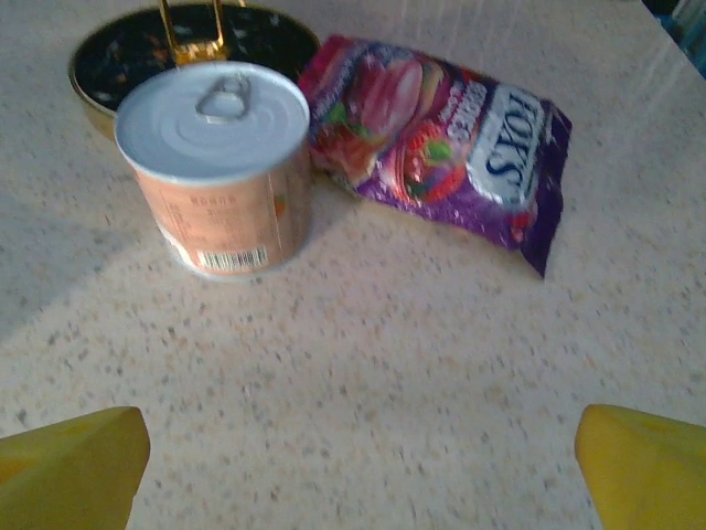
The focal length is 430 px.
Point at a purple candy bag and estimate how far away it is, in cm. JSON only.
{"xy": [440, 139], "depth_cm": 21.4}
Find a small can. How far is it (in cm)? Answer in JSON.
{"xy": [216, 166], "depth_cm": 15.5}
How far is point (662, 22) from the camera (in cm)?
39.7
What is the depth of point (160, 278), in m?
0.197
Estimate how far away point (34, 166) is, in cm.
23.4
